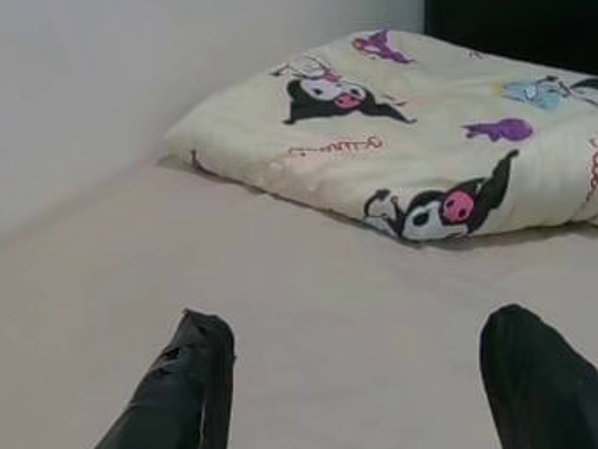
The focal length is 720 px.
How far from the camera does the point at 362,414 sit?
0.671 meters

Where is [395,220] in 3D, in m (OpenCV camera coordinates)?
(0.122, -0.005, 0.916)

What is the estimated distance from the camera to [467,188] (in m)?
0.895

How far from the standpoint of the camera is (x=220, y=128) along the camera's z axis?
3.556 feet

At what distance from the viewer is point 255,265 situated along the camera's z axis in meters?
0.885

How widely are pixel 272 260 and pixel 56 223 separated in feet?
1.059

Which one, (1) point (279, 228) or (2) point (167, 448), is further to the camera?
(1) point (279, 228)

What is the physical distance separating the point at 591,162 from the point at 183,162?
58.8 centimetres

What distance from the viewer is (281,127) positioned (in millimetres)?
1088

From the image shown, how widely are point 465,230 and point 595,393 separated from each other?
830mm

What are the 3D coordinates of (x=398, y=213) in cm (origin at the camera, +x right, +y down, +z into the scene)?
(12.6, -1.4, 91.4)

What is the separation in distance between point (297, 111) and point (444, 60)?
0.387 metres

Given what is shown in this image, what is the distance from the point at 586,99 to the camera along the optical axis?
1.184 m

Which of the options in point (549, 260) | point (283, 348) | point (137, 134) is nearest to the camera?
point (283, 348)

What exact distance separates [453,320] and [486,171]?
0.707 ft

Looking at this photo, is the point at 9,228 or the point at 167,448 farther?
the point at 9,228

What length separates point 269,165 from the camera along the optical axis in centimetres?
102.0

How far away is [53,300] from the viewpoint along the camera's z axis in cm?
83.2

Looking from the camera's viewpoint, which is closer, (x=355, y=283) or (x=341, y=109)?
(x=355, y=283)

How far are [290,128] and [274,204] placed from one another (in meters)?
0.137

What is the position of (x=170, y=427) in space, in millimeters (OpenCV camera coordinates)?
(-13, 21, 74)

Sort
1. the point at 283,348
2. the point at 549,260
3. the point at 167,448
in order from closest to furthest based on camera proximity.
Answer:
the point at 167,448
the point at 283,348
the point at 549,260

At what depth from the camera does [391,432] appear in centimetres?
65.2
